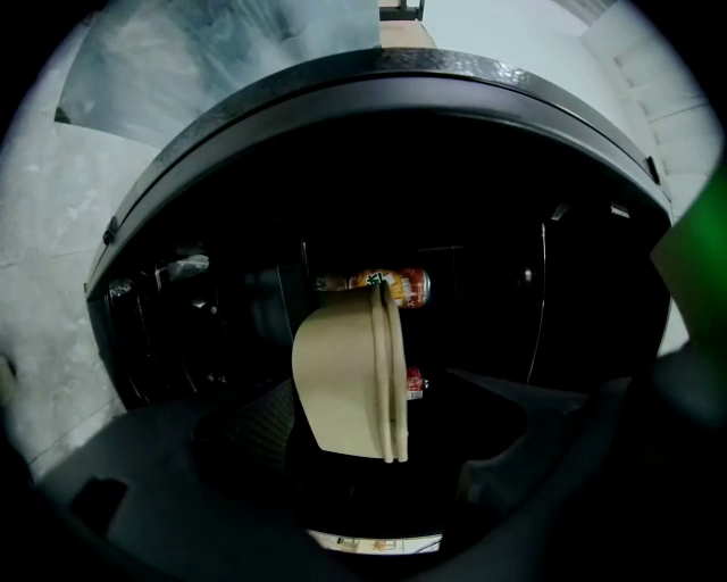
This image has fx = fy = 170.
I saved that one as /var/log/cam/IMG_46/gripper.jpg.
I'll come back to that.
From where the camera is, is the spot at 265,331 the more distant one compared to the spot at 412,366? Yes.
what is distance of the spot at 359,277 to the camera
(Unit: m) 0.266
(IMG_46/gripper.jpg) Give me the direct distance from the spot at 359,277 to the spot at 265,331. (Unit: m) 0.294
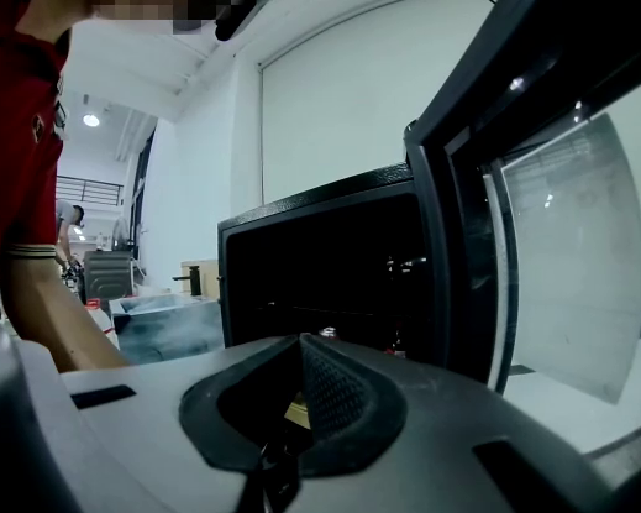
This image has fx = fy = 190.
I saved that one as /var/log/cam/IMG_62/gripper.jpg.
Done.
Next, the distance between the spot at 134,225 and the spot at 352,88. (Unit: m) 5.452
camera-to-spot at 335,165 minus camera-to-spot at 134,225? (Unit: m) -2.430
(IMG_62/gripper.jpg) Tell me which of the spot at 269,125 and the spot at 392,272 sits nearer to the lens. spot at 392,272
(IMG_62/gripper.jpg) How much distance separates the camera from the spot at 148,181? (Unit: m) 1.920
